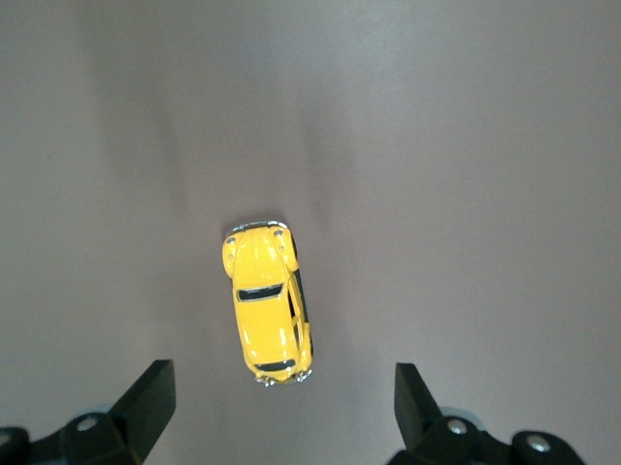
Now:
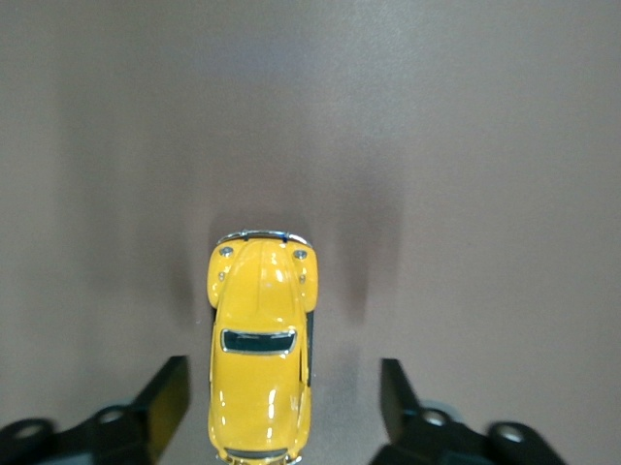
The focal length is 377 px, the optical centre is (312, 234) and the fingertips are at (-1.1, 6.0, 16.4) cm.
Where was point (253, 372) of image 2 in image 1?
[261, 311]
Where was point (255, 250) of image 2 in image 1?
[249, 236]
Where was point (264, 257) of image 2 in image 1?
[255, 240]
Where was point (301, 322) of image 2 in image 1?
[286, 276]
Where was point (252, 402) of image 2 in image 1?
[264, 330]
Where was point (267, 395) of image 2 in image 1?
[272, 325]
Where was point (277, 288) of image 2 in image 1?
[266, 258]
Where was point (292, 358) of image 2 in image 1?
[283, 299]
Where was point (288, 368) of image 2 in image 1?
[282, 305]
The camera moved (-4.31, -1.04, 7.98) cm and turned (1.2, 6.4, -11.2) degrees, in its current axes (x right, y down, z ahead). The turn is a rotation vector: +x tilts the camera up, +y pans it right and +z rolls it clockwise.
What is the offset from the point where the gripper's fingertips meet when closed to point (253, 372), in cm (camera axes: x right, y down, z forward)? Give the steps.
In image 1: (261, 311)
Lens distortion: small
Corrected for the turn = (261, 311) rotated by (-1.2, -6.4, 11.2) degrees = (202, 305)
Shift in y = 305 - 372 = -67 px
Pixels from centre = 305 - 234 = 71 px
Depth = (focal length × move down - pixels from centre × move ahead) / shift = (377 × (-1.04) - 71 × 7.98) / (-67) = (-392.08 - 566.58) / (-67) = -958.66 / (-67) = 14.3 cm
Right of the camera = (x - centre x) × depth / focal length = (253 - 312) × 14.3 / 377 = -2.2 cm
Down from the camera = (y - centre y) × depth / focal length = (372 - 234) × 14.3 / 377 = 5.2 cm
From the fingertips = (right, down, depth) - fingertips = (-2.2, 5.2, 14.3) - (-1.1, 6.0, 16.4) = (-1.1, -0.8, -2.1) cm
Between the fingers? yes
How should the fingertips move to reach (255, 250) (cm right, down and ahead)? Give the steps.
In image 1: (249, 236)
Lens distortion: small
Corrected for the turn = (249, 236) rotated by (-1.2, -6.4, 11.2) degrees = (205, 227)
Shift in x = 205 - 255 = -50 px
Pixels from centre = 205 - 312 = -107 px
Depth = (focal length × move right - pixels from centre × move ahead) / shift = (377 × (-4.31) - (-107) × 7.98) / (-50) = (-1624.87 - (-853.86)) / (-50) = -771.01 / (-50) = 15.4 cm
Right of the camera = (x - centre x) × depth / focal length = (255 - 312) × 15.4 / 377 = -2.3 cm
Down from the camera = (y - centre y) × depth / focal length = (250 - 234) × 15.4 / 377 = 0.7 cm
From the fingertips = (right, down, depth) - fingertips = (-2.3, 0.7, 15.4) - (-1.1, 6.0, 16.4) = (-1.2, -5.3, -1.0) cm
Between the fingers? no
